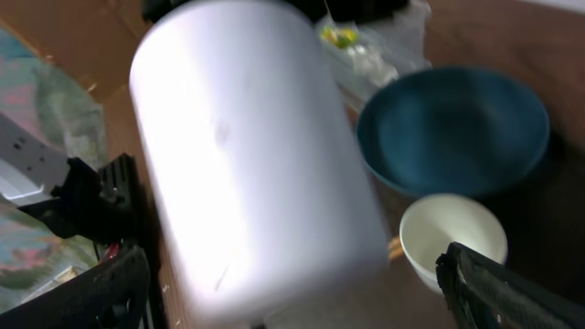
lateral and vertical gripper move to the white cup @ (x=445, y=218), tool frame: Right by 131 millimetres, down by 75 millimetres
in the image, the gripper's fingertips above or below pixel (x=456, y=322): Above
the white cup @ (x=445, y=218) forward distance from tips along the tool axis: 136 millimetres
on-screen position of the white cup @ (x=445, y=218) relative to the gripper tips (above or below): Above
